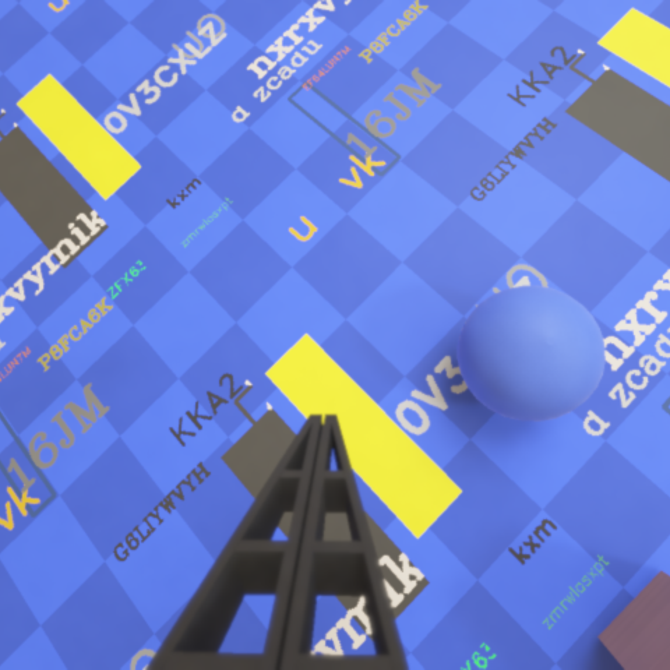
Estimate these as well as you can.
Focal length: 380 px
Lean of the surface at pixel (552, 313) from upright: 67 degrees
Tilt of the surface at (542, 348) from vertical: 81 degrees
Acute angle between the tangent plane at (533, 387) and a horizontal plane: 36 degrees
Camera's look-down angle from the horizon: 74 degrees
